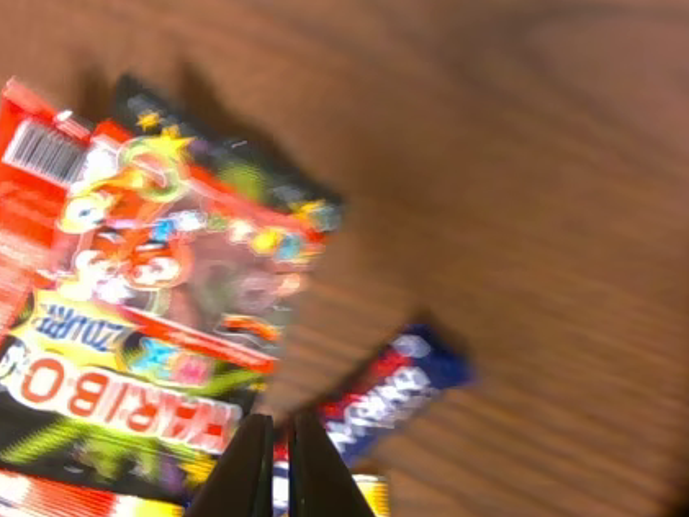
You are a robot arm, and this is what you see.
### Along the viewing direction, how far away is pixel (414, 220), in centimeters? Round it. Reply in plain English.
From the lens, pixel (414, 220) is about 27 cm away.

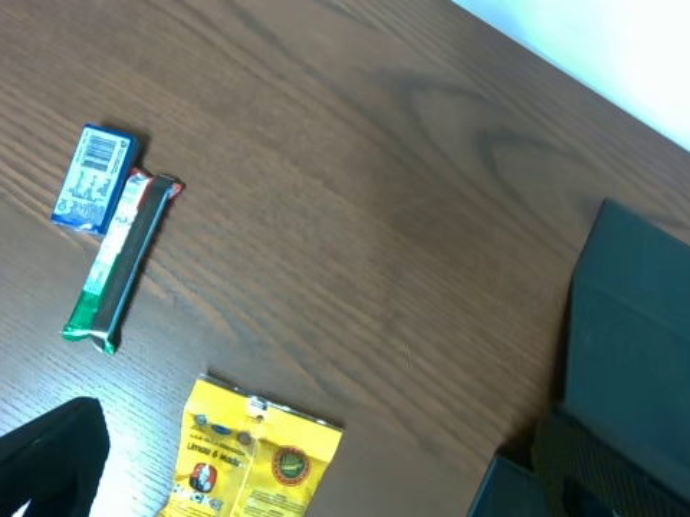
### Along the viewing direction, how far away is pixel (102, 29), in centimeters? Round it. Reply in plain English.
From the lens, pixel (102, 29) is about 37 cm away.

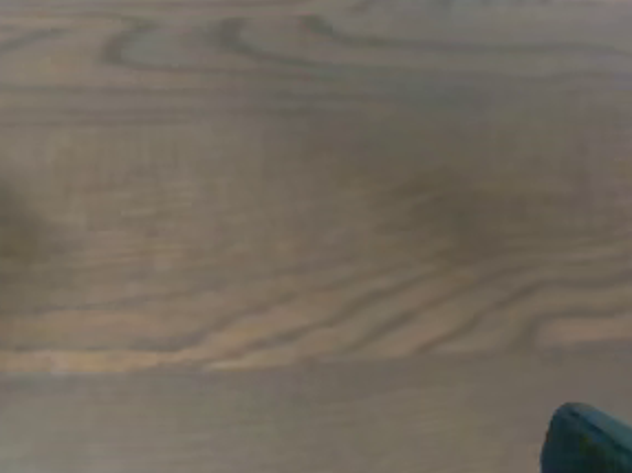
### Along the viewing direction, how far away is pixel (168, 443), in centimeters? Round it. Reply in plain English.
From the lens, pixel (168, 443) is about 45 cm away.

